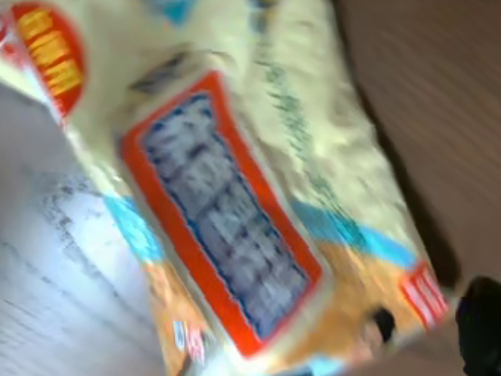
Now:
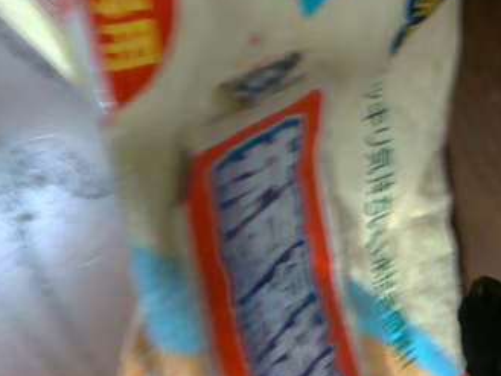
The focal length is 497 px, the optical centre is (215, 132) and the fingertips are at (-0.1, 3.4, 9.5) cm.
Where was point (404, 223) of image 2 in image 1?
[329, 149]
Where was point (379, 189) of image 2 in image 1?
[298, 128]
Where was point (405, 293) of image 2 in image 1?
[350, 202]
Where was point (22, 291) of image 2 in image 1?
[79, 279]
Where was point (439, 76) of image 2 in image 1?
[316, 34]
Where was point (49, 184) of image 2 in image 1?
[74, 192]
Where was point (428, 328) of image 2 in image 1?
[379, 226]
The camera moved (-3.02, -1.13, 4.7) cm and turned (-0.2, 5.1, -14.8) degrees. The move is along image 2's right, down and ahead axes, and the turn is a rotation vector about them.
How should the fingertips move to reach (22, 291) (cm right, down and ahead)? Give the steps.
Match in image 1: (79, 279)
Lens distortion: small
Without the rotation = (79, 279) rotated by (0.2, -5.1, 14.8) degrees = (-4, 235)
Parallax in y = 235 − 291 = -56 px
Pixels from centre = 235 − 132 = 103 px
Depth = (focal length × move down − pixels from centre × move ahead) / parallax = (497 × (-1.13) − 103 × 4.7) / (-56) = (-561.61 − 484.1) / (-56) = -1045.71 / (-56) = 18.7 cm
Right of the camera = (x − centre x) × depth / focal length = (22 − 215) × 18.7 / 497 = -7.3 cm
Down from the camera = (y − centre y) × depth / focal length = (291 − 132) × 18.7 / 497 = 6.0 cm
From the fingertips = (right, down, depth) − fingertips = (-7.3, 6.0, 18.7) − (-0.1, 3.4, 9.5) = (-7.2, 2.6, 9.2) cm
Would closing now pinch that exact spot? no
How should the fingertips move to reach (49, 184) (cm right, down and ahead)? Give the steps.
Match in image 1: (74, 192)
Lens distortion: small
Without the rotation = (74, 192) rotated by (0.2, -5.1, 14.8) degrees = (14, 147)
Parallax in y = 147 − 184 = -37 px
Pixels from centre = 147 − 132 = 15 px
Depth = (focal length × move down − pixels from centre × move ahead) / parallax = (497 × (-1.13) − 15 × 4.7) / (-37) = (-561.61 − 70.5) / (-37) = -632.11 / (-37) = 17.1 cm
Right of the camera = (x − centre x) × depth / focal length = (49 − 215) × 17.1 / 497 = -5.7 cm
Down from the camera = (y − centre y) × depth / focal length = (184 − 132) × 17.1 / 497 = 1.8 cm
From the fingertips = (right, down, depth) − fingertips = (-5.7, 1.8, 17.1) − (-0.1, 3.4, 9.5) = (-5.6, -1.6, 7.6) cm
Would closing now pinch that exact spot? no
